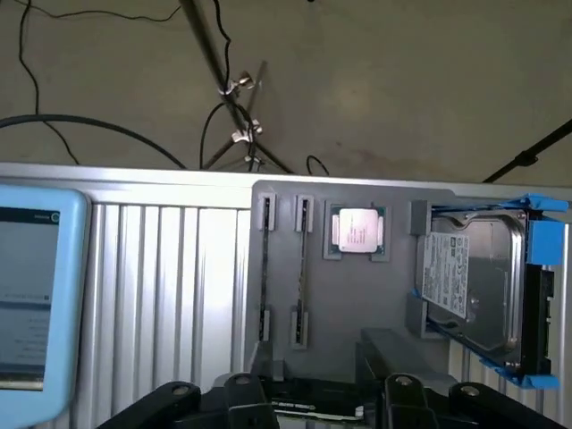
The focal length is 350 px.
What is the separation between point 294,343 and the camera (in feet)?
1.108

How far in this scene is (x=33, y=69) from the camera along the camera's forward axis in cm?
117.9

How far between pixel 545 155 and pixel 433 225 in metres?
1.257

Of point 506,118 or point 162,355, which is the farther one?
point 506,118

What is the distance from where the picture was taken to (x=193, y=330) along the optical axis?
351mm

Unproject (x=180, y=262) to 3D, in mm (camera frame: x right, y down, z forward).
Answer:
(-106, 44, 353)

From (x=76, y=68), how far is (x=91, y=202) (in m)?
1.102

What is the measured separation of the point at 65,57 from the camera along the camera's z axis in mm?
1185

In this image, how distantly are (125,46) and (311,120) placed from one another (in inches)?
27.03

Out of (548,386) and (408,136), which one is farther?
(408,136)

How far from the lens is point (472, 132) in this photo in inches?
48.95

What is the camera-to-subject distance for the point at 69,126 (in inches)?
46.30

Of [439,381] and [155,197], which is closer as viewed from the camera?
[439,381]

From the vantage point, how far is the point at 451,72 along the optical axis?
1.247m

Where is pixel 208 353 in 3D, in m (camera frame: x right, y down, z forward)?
(-0.077, 0.135, 0.351)

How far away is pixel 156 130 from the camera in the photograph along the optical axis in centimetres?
118.8

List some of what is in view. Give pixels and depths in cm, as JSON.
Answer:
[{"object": "CPU", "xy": [356, 231], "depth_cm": 34.0}, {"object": "ram", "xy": [304, 268], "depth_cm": 34.8}, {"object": "slatted tabletop", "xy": [169, 268], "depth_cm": 35.2}, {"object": "grey parts tray", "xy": [357, 295], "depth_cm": 35.2}, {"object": "hard drive", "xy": [473, 286], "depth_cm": 25.0}]

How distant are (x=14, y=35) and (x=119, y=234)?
1.292 meters
